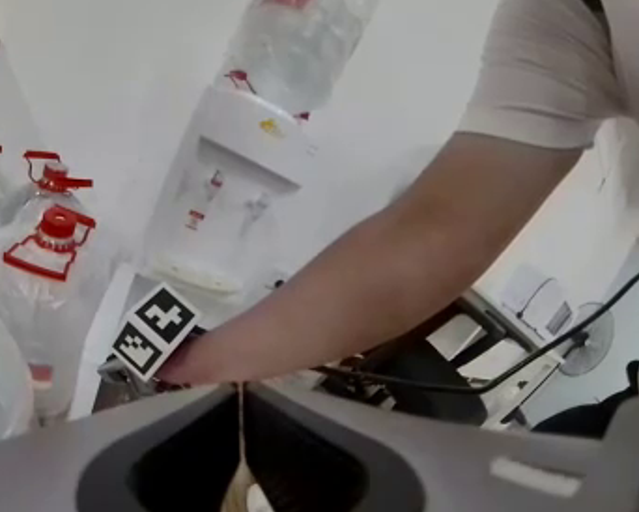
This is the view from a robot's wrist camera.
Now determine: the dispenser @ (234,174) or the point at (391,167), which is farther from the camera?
point at (391,167)
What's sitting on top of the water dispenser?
A large clear water bottle is on top of the dispenser.
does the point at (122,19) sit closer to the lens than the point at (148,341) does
Nope.
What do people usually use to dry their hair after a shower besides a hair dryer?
A towel
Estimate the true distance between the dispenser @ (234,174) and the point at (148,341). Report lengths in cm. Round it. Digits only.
39
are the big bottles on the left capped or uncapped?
Capped
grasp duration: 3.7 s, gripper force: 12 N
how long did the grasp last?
The grasp lasted 3.7 s.
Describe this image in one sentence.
A person's arm reaches across a tilted view of a room with a white water dispenser, large clear bottles with red caps, and a fan in the background.
